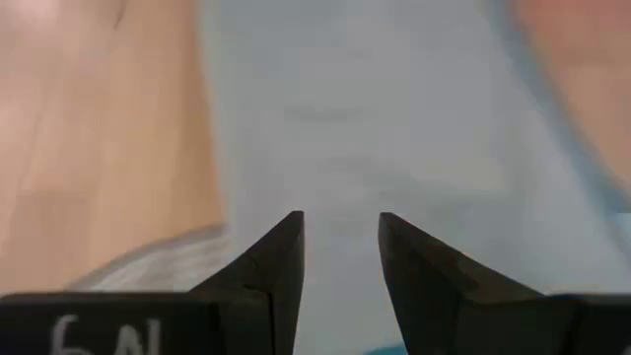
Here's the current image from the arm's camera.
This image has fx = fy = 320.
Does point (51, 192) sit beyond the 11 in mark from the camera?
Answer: No
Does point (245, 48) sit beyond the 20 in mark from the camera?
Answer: No
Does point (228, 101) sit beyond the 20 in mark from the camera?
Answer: No
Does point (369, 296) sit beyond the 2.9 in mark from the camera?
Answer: Yes
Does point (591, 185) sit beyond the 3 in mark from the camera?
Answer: Yes
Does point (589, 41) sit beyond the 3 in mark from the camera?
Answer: Yes
